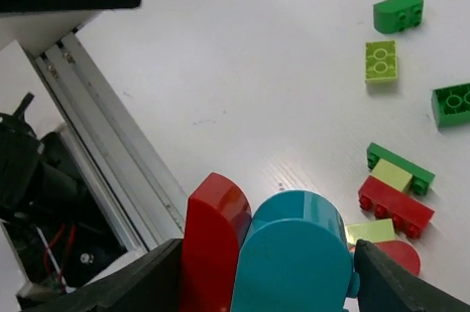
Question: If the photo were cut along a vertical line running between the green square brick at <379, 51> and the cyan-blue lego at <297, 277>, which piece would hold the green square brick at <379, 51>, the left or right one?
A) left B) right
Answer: B)

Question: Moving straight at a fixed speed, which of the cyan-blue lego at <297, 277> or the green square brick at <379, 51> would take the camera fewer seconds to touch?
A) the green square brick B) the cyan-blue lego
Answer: B)

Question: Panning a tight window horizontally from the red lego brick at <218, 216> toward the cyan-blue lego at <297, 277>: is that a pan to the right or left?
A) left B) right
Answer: B)

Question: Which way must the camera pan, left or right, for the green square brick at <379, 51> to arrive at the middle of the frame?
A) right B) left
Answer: A)

